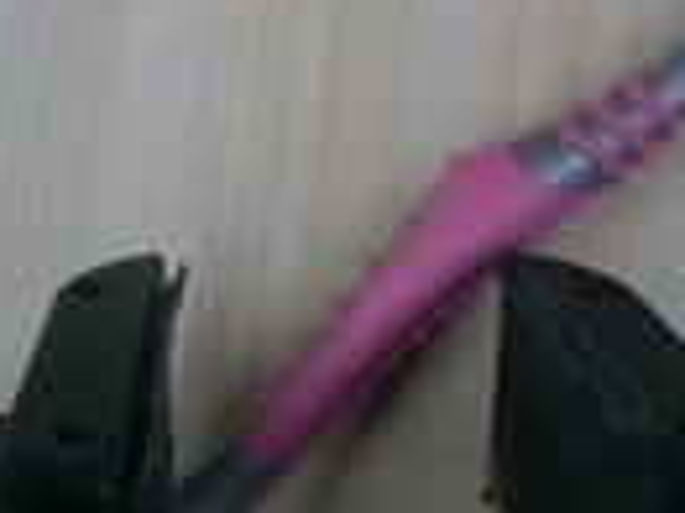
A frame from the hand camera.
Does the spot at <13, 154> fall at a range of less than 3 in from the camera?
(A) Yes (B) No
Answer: B
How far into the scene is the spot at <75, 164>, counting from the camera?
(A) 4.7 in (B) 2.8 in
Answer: A
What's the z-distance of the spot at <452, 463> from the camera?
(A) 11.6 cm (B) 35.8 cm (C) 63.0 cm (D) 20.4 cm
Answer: A
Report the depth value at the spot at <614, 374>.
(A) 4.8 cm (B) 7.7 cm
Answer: B
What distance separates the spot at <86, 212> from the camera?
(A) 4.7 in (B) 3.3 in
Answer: A
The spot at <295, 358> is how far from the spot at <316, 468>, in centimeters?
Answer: 1.2 cm
